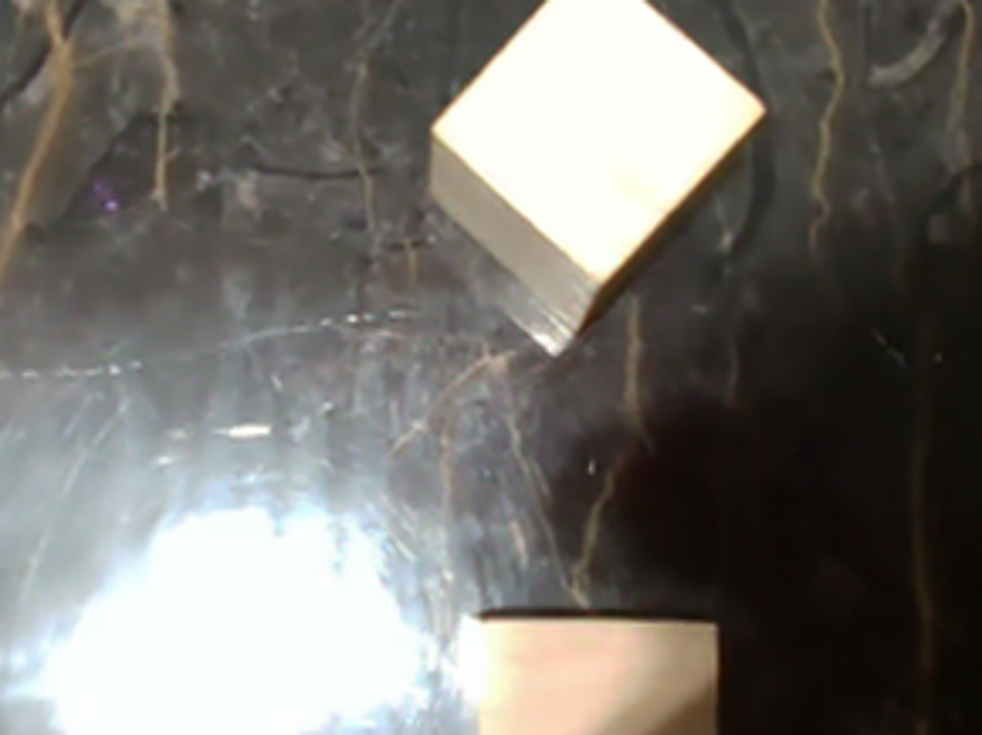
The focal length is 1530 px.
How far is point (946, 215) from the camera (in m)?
0.22
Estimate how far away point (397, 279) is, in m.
0.22
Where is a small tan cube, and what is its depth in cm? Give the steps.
Pixel: (601, 113)
Edges: (488, 249), (679, 33)
Span in pixels = √((679 - 488)² + (249 - 33)²) = 288 px
Real span ≈ 3.7 cm
Depth = focal length × real span / span in pixels = 1530 × 3.7 / 288 = 19.7 cm
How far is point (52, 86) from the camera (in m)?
0.23
